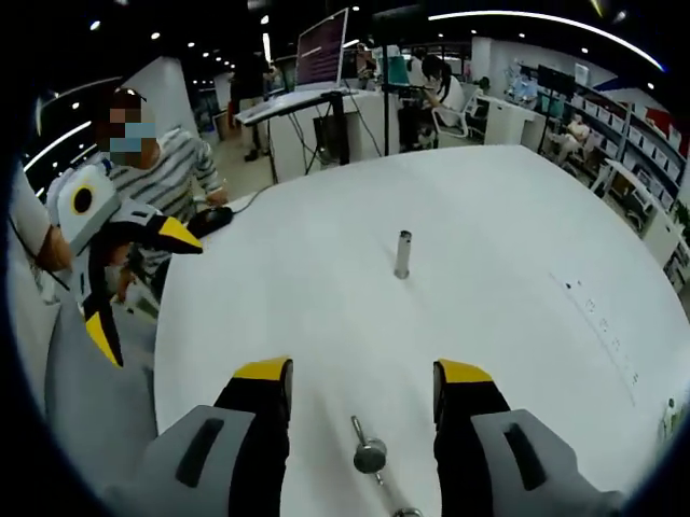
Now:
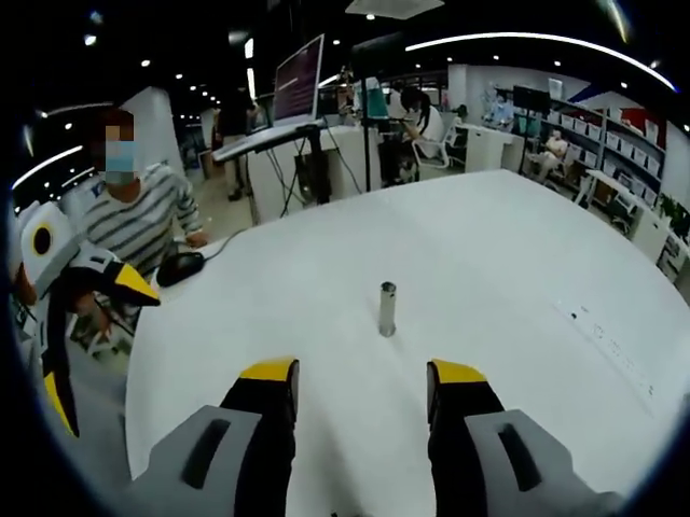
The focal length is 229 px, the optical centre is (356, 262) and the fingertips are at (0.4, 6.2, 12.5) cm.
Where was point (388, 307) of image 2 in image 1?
[404, 253]
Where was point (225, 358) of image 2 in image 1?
[249, 306]
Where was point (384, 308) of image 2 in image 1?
[400, 253]
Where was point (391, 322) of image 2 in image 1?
[406, 268]
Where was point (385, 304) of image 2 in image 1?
[402, 250]
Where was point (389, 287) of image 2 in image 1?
[406, 234]
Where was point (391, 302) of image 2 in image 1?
[407, 248]
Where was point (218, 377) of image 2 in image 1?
[243, 325]
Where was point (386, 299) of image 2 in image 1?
[402, 245]
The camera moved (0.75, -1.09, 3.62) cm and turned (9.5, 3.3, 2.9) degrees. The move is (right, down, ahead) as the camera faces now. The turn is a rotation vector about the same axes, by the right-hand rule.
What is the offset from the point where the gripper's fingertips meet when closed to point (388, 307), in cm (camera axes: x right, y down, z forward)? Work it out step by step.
Match in image 1: (404, 253)
Lens distortion: small
Without the rotation = (404, 253) rotated by (-9.5, -3.3, -2.9) degrees = (391, 289)
Disparity in y = 289 - 307 = -18 px
Pixels from centre = 289 - 262 = 27 px
Depth = (focal length · move down - pixels from centre · move ahead) / disparity = (229 · (-1.09) - 27 · 3.62) / (-18) = (-249.61 - 97.74) / (-18) = -347.35 / (-18) = 19.3 cm
Right of the camera = (x - centre x) · depth / focal length = (388 - 356) · 19.3 / 229 = 2.7 cm
Down from the camera = (y - centre y) · depth / focal length = (307 - 262) · 19.3 / 229 = 3.8 cm
From the fingertips = (right, down, depth) - fingertips = (2.7, 3.8, 19.3) - (0.4, 6.2, 12.5) = (2.3, -2.4, 6.8) cm
Between the fingers? no
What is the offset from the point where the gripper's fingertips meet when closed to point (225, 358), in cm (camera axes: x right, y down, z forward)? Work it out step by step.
Match in image 1: (249, 306)
Lens distortion: too large to triangulate
Depth ≈ 20.4 cm
Right of the camera ≈ -14.3 cm
Down from the camera ≈ 10.5 cm
From the fingertips = (right, down, depth) - fingertips = (-14.3, 10.5, 20.4) - (0.4, 6.2, 12.5) = (-14.7, 4.3, 7.9) cm
Between the fingers? no
